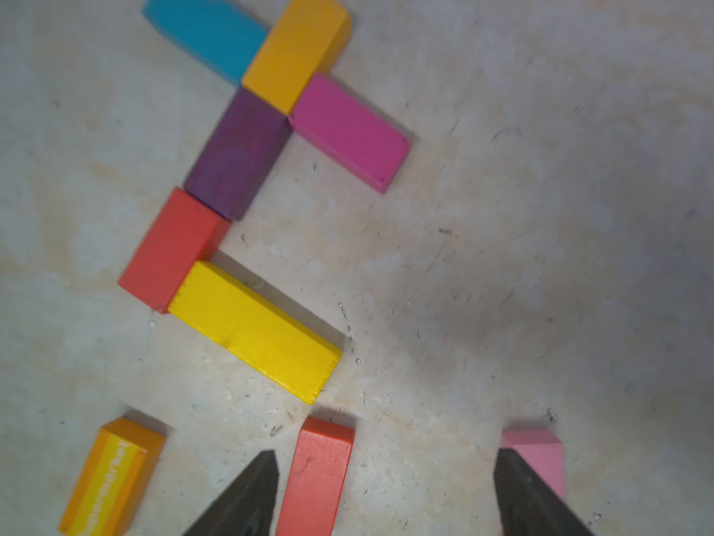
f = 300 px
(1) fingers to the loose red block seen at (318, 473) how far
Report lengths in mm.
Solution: 89
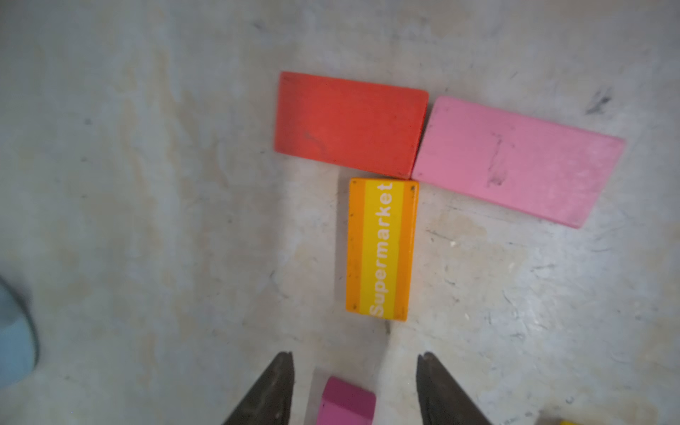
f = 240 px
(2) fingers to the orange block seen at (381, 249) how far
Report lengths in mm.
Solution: 43
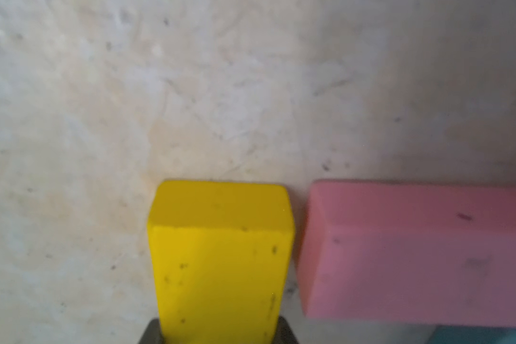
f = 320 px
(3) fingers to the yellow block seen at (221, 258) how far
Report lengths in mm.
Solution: 41
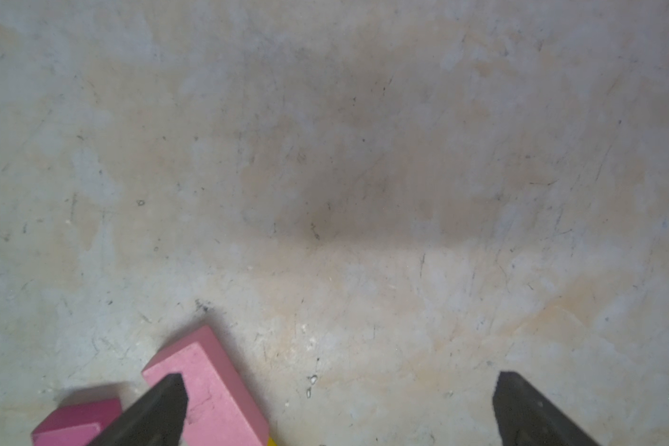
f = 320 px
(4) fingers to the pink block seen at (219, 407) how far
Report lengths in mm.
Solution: 81
